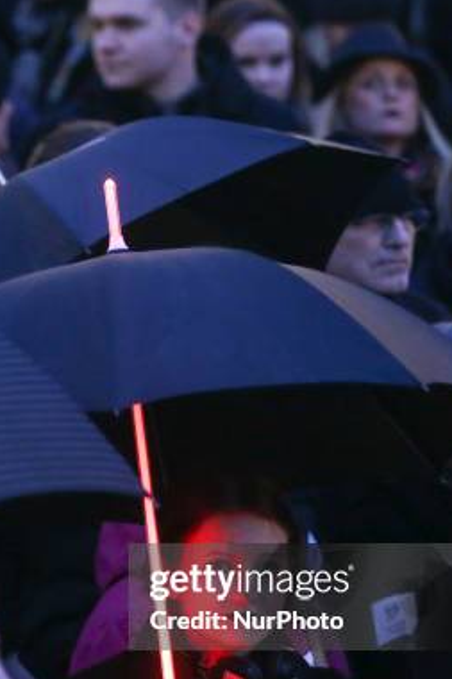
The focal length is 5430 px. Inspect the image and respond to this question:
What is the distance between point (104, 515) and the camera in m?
10.4

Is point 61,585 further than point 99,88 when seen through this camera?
No

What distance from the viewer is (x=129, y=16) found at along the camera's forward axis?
17.2 m

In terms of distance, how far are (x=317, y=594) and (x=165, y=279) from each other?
42.2 inches

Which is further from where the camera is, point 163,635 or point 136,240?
point 136,240

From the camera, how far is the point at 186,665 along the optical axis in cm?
1007

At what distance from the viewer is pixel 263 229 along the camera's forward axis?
40.2ft

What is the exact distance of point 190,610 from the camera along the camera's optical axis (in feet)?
33.1

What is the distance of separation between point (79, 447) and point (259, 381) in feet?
2.56

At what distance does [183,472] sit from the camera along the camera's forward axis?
35.7 feet

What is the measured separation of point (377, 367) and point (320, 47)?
11000 millimetres

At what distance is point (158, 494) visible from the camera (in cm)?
1087

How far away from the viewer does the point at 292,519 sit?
10.6 meters

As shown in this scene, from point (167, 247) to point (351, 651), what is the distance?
1048 mm

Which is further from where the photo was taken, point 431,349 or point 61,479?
point 431,349

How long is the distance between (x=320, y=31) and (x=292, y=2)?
4.16 ft

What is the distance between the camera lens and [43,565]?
11.9 meters

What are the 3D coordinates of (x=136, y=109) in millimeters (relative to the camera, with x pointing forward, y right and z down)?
(17120, -281, -723)

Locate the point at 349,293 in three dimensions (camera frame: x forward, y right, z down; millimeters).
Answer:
(10370, 235, -87)

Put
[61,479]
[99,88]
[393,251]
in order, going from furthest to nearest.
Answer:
[99,88], [393,251], [61,479]

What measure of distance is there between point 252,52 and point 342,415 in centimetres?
767

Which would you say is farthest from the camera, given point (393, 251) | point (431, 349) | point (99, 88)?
point (99, 88)

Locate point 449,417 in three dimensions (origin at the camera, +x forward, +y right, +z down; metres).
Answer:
(11.14, 0.46, 0.16)
